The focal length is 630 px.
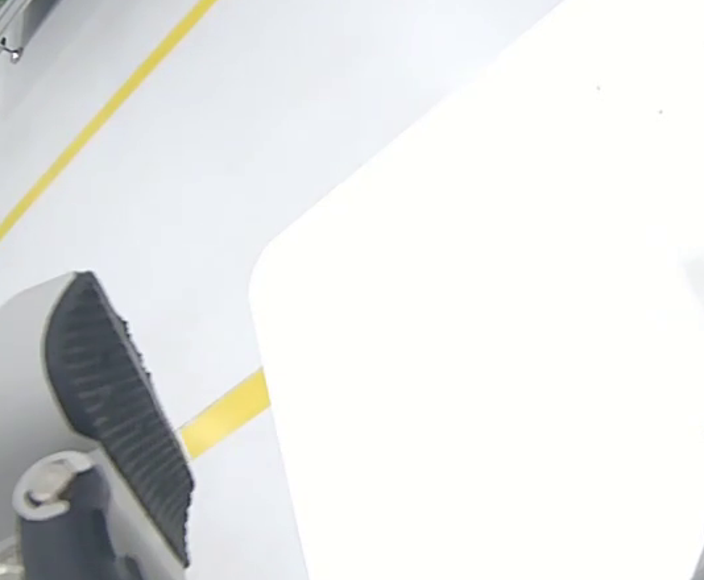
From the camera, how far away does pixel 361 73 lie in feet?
5.220

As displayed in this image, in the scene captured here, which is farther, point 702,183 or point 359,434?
point 359,434

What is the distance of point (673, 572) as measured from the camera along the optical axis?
12.67 inches

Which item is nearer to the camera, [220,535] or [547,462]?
[547,462]

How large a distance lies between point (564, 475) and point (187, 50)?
2.150 m

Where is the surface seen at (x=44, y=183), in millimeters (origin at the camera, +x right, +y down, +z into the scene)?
(-1205, -417, 2623)

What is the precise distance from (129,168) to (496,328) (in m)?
2.016

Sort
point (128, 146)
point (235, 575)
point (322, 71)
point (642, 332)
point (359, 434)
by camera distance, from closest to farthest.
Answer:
1. point (642, 332)
2. point (359, 434)
3. point (235, 575)
4. point (322, 71)
5. point (128, 146)

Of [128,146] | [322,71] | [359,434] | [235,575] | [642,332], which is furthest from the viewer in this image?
[128,146]

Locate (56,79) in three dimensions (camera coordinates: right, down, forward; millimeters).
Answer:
(-1279, -911, 2880)

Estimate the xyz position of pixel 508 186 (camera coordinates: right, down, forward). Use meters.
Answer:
(0.117, -0.078, 0.466)

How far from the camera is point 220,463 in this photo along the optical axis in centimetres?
150.9

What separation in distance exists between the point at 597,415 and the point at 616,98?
0.223m

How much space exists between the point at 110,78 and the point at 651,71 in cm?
248.6

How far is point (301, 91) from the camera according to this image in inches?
68.10

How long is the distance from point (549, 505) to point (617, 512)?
0.043 m

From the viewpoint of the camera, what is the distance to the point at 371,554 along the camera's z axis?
45.2cm

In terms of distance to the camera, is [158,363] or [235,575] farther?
[158,363]

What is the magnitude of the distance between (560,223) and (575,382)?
113 millimetres

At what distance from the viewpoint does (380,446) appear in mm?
473

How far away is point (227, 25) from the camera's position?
208.5 centimetres

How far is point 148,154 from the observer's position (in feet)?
7.100

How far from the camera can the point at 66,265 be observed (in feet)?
7.541
